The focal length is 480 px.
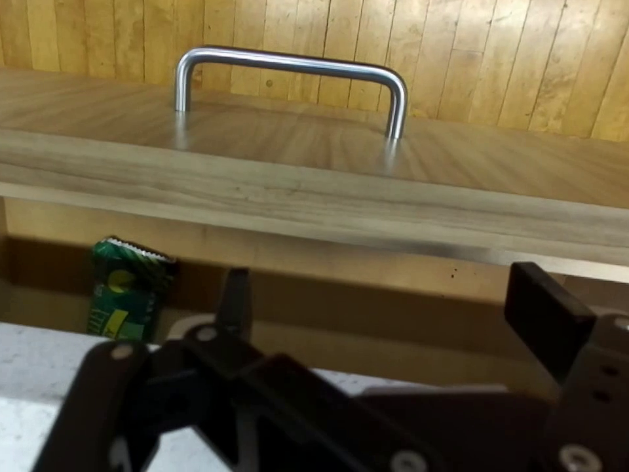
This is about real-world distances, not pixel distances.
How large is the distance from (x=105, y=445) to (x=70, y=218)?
0.233 m

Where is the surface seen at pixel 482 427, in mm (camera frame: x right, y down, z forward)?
(31, 35, 90)

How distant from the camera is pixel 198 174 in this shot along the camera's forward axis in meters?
0.156

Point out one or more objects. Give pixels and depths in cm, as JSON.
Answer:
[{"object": "green packet", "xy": [125, 292], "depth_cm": 28.0}]

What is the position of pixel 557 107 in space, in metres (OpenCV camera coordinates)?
(0.442, -0.235, 0.903)

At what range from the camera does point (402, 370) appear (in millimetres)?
308

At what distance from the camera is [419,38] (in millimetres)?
864

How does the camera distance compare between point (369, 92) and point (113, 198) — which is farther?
point (369, 92)

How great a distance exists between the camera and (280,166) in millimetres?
155

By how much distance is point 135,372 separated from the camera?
0.100 metres

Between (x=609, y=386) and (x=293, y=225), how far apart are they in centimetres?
9.8

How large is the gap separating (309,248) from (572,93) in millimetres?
811

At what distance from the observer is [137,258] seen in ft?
0.898

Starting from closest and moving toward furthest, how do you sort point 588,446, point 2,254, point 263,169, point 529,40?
point 588,446 → point 263,169 → point 2,254 → point 529,40

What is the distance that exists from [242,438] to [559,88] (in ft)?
3.156

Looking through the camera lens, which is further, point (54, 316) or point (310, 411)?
point (54, 316)

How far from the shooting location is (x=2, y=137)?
5.97 inches

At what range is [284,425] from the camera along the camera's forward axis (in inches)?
3.30
